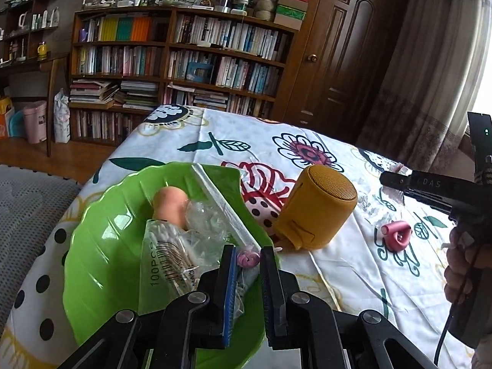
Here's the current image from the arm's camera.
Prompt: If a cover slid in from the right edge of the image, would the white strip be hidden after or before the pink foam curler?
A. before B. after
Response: B. after

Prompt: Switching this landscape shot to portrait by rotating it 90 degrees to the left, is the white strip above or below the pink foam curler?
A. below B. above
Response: A. below

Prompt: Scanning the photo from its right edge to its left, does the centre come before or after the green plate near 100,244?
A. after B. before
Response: B. before

